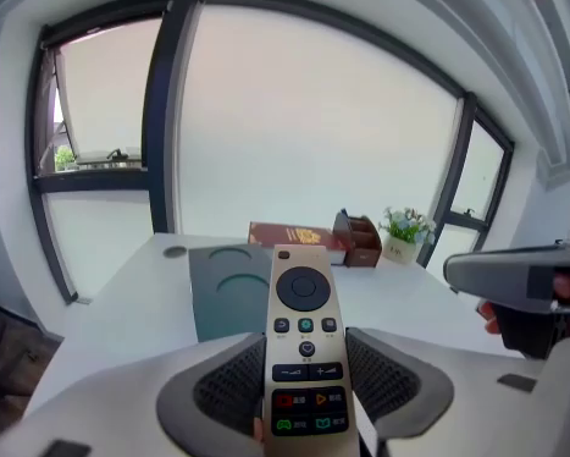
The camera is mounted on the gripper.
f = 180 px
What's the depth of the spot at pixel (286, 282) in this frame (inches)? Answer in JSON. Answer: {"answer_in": 4.1}
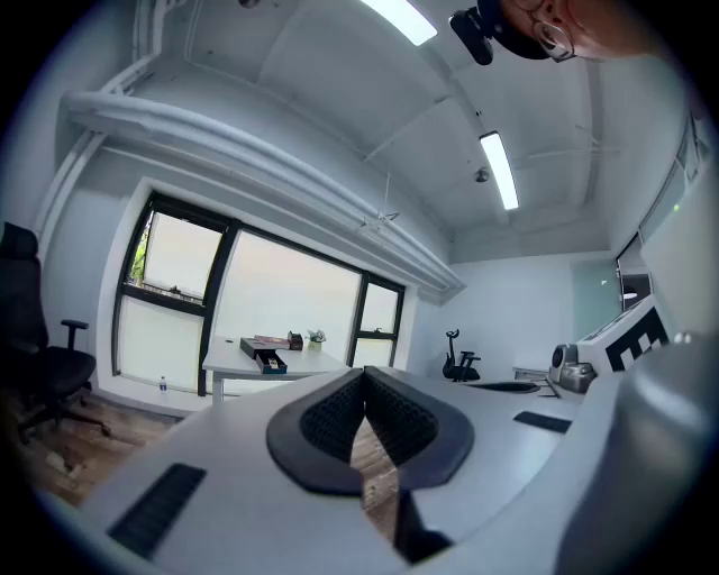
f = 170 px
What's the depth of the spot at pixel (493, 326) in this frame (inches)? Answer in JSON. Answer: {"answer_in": 98.2}
